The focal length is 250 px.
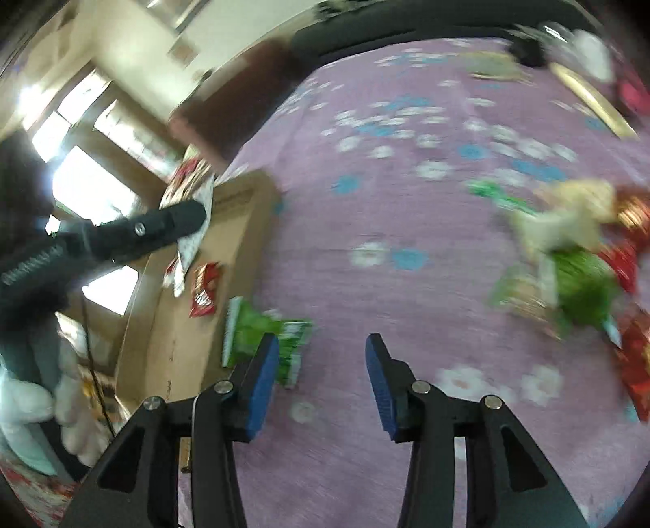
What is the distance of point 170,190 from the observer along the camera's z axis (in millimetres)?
2034

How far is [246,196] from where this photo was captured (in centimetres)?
27.6

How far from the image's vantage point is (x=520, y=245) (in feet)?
0.399

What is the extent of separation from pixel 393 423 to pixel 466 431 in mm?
29

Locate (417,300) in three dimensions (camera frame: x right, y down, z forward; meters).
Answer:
(0.060, 0.017, 0.147)

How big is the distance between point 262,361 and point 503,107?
1.008ft

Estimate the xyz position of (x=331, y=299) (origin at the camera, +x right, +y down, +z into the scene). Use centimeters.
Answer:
(0.7, 1.9, 18.0)

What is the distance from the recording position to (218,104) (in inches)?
39.22

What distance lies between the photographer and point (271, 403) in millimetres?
164

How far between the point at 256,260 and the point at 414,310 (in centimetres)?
14.9

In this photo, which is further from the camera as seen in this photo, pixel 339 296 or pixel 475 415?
pixel 339 296

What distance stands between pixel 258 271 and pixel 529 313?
0.717 ft

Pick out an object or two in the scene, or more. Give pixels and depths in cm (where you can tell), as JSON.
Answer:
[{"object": "green packet", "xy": [260, 329]}, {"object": "box", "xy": [240, 203], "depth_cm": 29.0}]

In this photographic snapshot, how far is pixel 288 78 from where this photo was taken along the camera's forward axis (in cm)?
124.0

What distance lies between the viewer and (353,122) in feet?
0.891

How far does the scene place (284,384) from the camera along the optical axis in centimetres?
16.6

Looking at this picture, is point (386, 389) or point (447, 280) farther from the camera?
point (447, 280)

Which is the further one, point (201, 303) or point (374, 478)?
point (201, 303)
